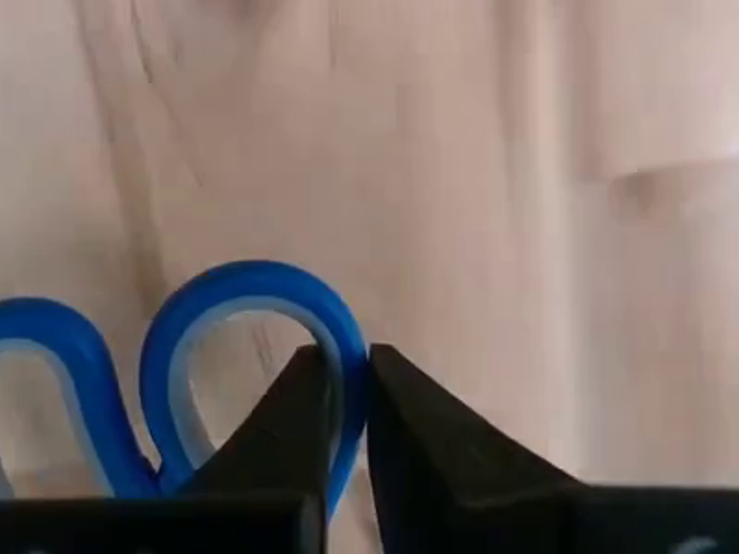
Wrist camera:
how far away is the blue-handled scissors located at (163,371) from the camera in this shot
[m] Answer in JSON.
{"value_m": 0.097}
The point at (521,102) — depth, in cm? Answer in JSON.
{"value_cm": 13.0}
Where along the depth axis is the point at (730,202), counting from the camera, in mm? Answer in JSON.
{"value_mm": 145}
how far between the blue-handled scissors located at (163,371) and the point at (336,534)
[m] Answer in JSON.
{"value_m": 0.068}
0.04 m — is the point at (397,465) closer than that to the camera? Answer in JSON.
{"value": false}
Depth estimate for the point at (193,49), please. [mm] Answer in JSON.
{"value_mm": 114}
